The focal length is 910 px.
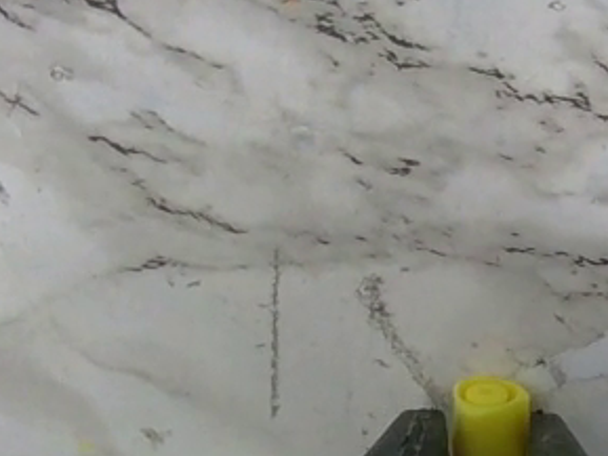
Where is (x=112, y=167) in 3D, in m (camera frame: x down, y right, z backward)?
(-0.010, -0.030, -0.164)

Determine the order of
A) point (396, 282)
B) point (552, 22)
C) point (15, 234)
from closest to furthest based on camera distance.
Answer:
point (552, 22) → point (396, 282) → point (15, 234)

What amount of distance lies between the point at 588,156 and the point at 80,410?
0.11 meters

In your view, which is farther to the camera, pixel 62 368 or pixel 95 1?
pixel 62 368

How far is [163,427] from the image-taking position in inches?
7.03

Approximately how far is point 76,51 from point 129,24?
0.036 feet

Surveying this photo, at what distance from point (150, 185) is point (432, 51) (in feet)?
0.18

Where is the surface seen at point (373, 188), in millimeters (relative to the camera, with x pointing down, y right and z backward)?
(-6, 11, -144)

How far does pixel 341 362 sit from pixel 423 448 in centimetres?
3.7

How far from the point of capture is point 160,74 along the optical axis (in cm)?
15.4

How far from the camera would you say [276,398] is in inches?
6.50

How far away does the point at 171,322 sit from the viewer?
0.556 feet

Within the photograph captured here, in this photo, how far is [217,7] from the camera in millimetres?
146

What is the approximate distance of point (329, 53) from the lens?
14.0 centimetres

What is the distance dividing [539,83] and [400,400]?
59mm

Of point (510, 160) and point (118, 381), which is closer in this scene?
point (510, 160)

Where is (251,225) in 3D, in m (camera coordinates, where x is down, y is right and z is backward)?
(0.000, -0.008, -0.156)

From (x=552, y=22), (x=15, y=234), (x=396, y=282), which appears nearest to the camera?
(x=552, y=22)

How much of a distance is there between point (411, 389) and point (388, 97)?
0.05m

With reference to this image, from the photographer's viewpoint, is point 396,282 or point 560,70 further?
point 396,282

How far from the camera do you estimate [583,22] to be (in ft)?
0.40

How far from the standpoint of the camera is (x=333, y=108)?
0.14 meters

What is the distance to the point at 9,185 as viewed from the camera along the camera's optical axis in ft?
0.57
